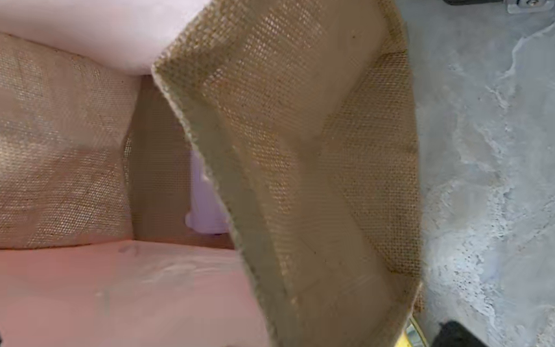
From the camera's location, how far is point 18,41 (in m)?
0.260

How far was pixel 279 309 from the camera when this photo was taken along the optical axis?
121 millimetres

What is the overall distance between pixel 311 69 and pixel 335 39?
2.2 cm

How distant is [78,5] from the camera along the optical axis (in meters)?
0.250

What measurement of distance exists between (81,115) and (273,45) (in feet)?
0.655

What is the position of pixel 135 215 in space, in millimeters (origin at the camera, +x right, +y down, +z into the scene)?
(-127, 34, 385)

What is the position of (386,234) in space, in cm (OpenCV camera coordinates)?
(6.8, 3.4, 31.2)

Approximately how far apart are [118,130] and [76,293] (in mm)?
157

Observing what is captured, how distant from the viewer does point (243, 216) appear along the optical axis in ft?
0.413

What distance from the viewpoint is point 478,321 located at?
0.311m

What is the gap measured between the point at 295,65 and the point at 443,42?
179mm

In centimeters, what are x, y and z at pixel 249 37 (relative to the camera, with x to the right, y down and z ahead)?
(-1.0, -4.5, 14.9)

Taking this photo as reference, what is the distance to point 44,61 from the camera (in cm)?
27.7

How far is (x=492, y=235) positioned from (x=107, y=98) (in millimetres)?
291

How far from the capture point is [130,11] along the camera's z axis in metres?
0.270

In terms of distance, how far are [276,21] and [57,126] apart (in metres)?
0.187

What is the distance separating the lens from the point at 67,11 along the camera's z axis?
0.831 ft

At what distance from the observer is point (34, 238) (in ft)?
0.915
